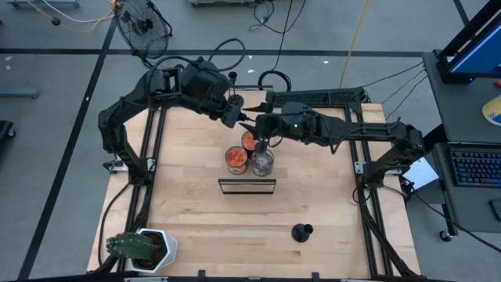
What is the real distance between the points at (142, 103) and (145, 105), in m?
0.009
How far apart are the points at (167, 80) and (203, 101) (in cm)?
9.7
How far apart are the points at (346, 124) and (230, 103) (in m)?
0.306
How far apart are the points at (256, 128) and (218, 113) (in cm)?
10.6
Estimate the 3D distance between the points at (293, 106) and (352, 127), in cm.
17.6
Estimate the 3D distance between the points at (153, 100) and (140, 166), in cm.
44.1
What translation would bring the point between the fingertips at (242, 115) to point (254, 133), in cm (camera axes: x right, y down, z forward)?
3.4, 5.3, -2.4
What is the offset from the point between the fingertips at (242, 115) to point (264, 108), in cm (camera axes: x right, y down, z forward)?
6.2, -1.6, -3.1
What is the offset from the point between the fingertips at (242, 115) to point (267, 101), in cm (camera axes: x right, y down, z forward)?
7.0, -3.4, -4.5
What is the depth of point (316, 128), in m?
0.632
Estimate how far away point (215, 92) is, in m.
0.623
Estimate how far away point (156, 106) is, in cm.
57.2
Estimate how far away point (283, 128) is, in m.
0.670
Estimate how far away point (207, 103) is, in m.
0.617
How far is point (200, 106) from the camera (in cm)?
61.2
